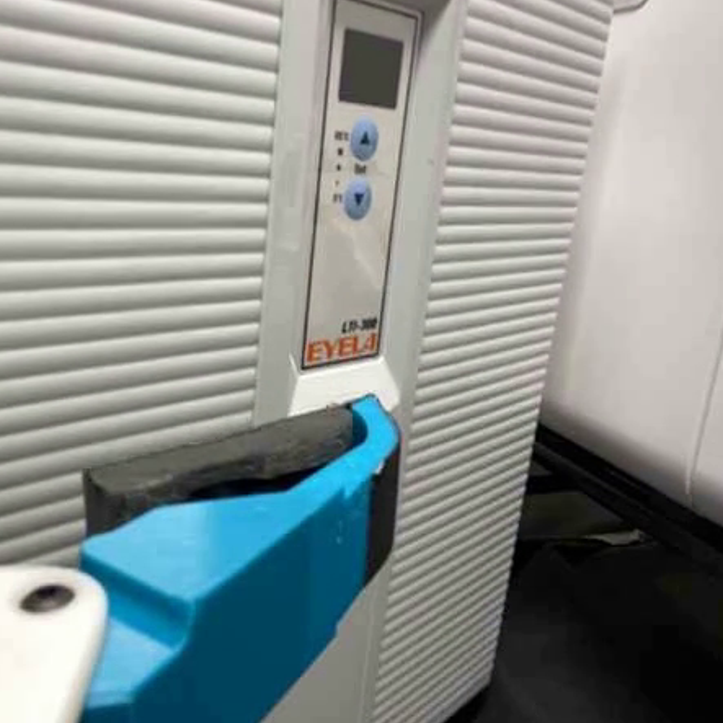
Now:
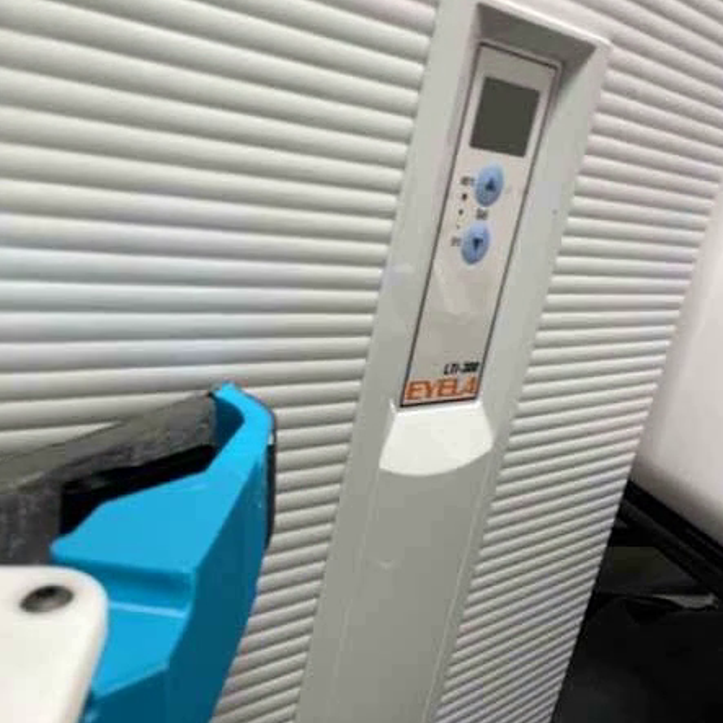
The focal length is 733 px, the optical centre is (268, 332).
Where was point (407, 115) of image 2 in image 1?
[269, 70]
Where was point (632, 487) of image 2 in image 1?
[544, 430]
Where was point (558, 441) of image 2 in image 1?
[465, 390]
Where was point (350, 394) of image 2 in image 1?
[247, 360]
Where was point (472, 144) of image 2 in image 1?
[341, 98]
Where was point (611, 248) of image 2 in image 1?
[493, 196]
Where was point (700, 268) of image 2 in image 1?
[584, 210]
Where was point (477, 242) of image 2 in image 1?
[359, 197]
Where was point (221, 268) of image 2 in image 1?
[93, 239]
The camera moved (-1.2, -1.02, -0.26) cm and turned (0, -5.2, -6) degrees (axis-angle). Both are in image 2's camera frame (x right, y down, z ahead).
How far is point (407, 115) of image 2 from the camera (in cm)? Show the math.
Same point in image 1: (269, 70)
Lens distortion: small
With the camera's turn undone = (269, 70) rotated by (0, 5.2, 6) degrees = (363, 73)
Shift in x = 363 − 407 = -44 px
Pixels from centre = 363 − 268 = 95 px
Depth = (focal length × move right − pixels from centre × move ahead) ÷ shift = (733 × (-1.2) − 95 × (-0.26)) ÷ (-44) = (-879.6 − (-24.7)) ÷ (-44) = -854.9 ÷ (-44) = 19.4 cm
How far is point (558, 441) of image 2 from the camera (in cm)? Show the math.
Same point in image 1: (465, 390)
Lens distortion: small
With the camera's turn undone = (465, 390) rotated by (0, 5.2, 6) degrees = (531, 416)
Shift in x = 531 − 558 = -27 px
Pixels from centre = 531 − 268 = 263 px
Depth = (focal length × move right − pixels from centre × move ahead) ÷ shift = (733 × (-1.2) − 263 × (-0.26)) ÷ (-27) = (-879.6 − (-68.38)) ÷ (-27) = -811.22 ÷ (-27) = 30.0 cm
